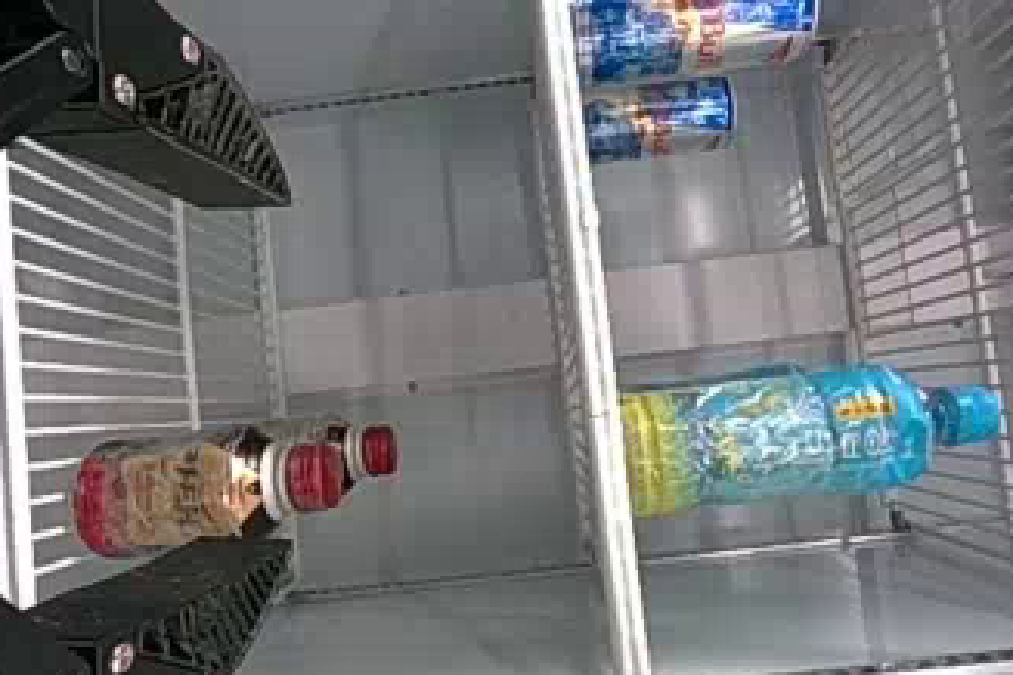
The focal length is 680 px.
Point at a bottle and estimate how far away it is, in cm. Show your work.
Location: (776, 431)
Edge pixels: (806, 374), (820, 494)
Size in pixels = √((820 - 806)² + (494 - 374)²) = 121 px
True size ≈ 6.3 cm
Distance from the camera = focal length × true size / size in pixels = 680 × 6.3 / 121 = 35.4 cm
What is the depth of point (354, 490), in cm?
67.1
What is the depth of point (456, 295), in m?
0.652
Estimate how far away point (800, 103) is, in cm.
66.6
